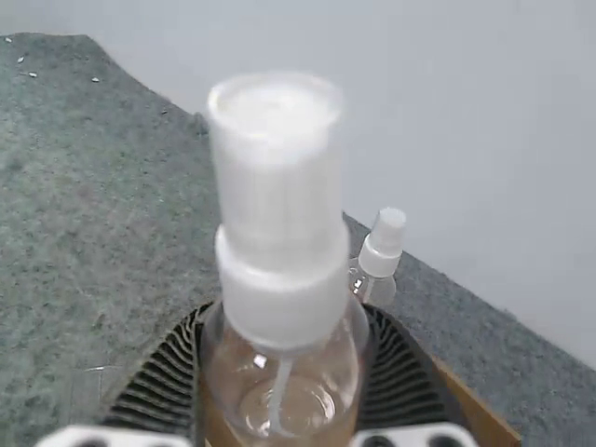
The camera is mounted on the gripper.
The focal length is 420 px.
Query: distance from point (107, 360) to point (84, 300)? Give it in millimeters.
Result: 62 mm
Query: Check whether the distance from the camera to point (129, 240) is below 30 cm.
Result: no
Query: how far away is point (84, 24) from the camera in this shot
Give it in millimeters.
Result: 720 mm
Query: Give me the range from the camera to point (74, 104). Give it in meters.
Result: 0.552 m
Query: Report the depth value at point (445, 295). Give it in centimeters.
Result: 48.5 cm
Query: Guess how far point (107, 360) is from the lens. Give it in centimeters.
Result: 31.2 cm
